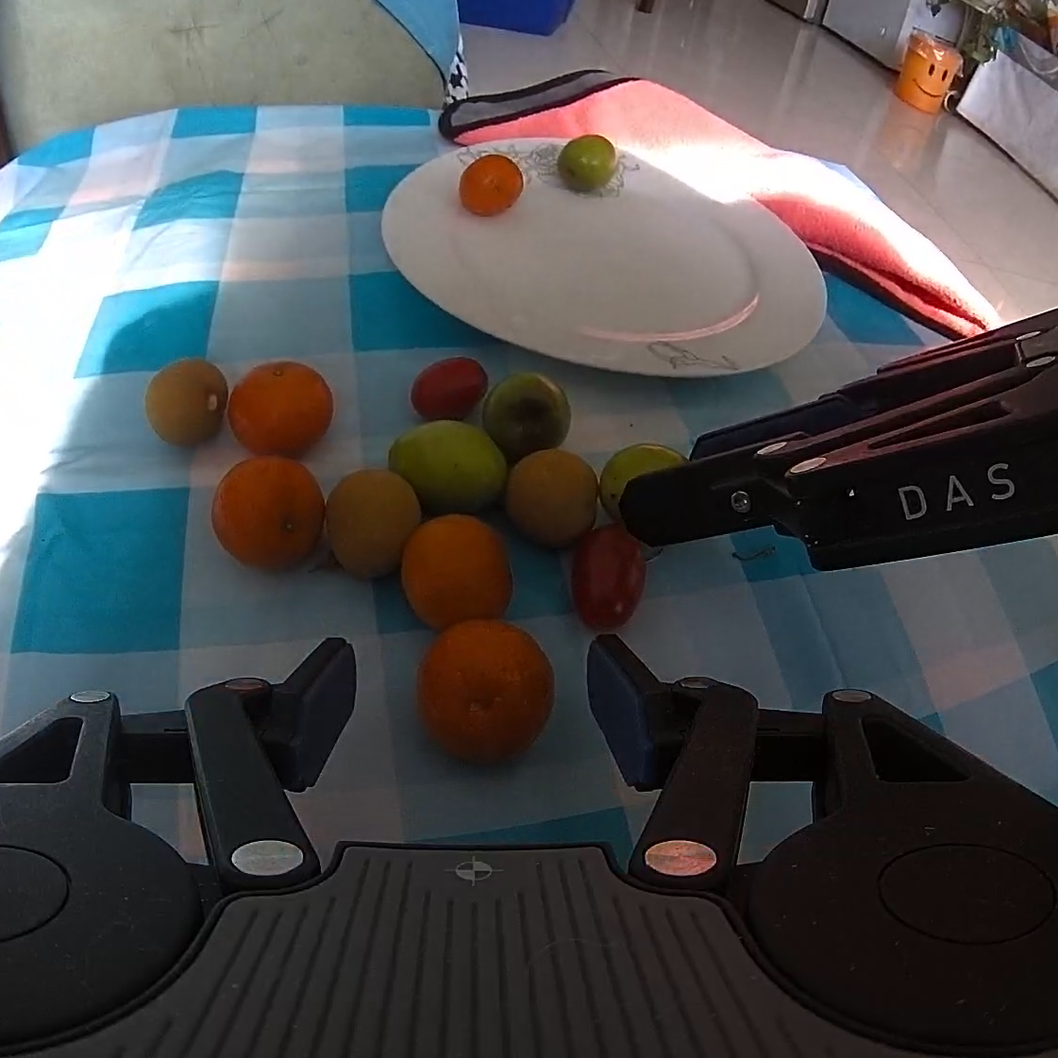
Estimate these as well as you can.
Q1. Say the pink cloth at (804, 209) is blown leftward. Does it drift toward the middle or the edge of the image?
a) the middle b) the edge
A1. a

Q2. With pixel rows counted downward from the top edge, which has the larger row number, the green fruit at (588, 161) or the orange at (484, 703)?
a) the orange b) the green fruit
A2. a

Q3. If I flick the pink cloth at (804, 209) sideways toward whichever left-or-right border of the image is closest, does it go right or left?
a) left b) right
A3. b

